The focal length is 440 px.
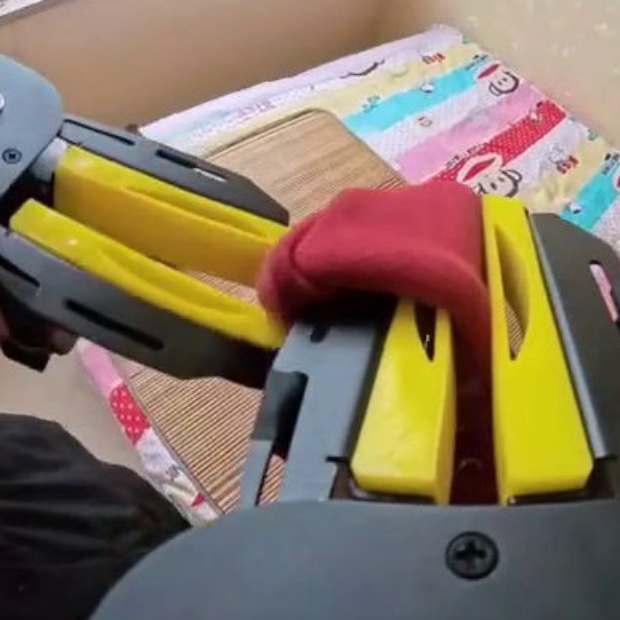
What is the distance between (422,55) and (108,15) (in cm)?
123.8

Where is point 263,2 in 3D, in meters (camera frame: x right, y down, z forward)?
(-0.281, -1.242, 1.598)

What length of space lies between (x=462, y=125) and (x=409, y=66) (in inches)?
14.92

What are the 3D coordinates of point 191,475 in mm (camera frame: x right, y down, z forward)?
(-236, 312, 845)

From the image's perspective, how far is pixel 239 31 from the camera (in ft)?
5.42

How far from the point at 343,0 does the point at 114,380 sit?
1.90 m

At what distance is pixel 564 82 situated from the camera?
143.5 centimetres

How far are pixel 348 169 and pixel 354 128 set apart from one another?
0.20 metres

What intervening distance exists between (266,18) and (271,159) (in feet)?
3.03

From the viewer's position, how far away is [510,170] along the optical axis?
1.31 meters

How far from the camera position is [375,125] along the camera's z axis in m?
1.35

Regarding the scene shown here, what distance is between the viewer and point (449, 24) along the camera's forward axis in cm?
172.4

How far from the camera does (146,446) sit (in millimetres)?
872

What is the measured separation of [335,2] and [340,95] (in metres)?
0.81

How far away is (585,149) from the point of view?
4.593 feet

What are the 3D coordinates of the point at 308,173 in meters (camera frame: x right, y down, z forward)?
(-0.015, -0.373, 1.214)

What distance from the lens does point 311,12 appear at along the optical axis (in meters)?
1.77

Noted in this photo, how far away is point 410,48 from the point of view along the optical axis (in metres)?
1.60
